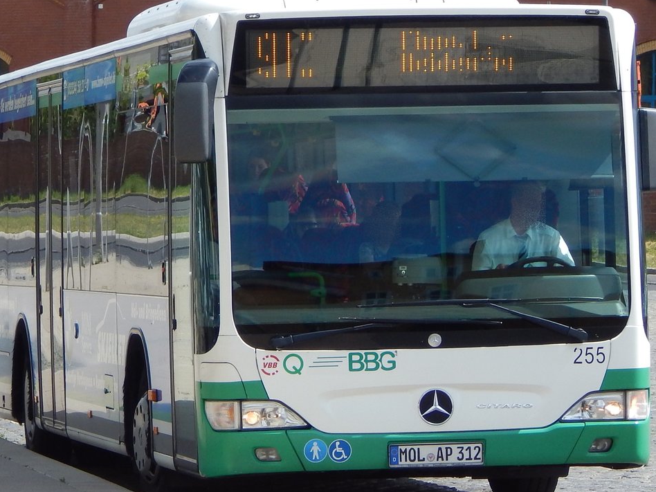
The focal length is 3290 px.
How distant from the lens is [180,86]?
48.2 feet

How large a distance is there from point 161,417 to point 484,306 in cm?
217

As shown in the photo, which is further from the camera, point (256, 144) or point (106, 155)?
point (106, 155)

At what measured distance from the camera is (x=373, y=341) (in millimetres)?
15204

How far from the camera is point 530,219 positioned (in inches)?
611

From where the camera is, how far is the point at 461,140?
15.6m

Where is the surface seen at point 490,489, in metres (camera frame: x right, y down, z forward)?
(0.96, 1.44, 19.39)

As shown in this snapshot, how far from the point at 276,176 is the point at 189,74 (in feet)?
2.42

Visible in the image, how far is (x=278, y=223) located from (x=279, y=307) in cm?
40

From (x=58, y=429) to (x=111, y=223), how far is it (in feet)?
10.1

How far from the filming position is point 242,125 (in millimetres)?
15304

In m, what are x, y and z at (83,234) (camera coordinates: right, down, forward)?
(-1.45, -0.07, 19.50)

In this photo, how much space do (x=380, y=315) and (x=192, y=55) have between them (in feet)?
5.20

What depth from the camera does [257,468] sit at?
15102 mm

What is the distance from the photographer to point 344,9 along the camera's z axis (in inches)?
610

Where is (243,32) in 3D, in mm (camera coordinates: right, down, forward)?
(-395, -992, 15296)

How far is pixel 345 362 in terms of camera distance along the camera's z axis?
49.7ft

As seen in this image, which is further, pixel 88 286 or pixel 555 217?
pixel 88 286

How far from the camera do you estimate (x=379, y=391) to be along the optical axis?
15.2 m

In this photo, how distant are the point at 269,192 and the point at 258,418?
106 cm

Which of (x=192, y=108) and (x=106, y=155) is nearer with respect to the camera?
(x=192, y=108)
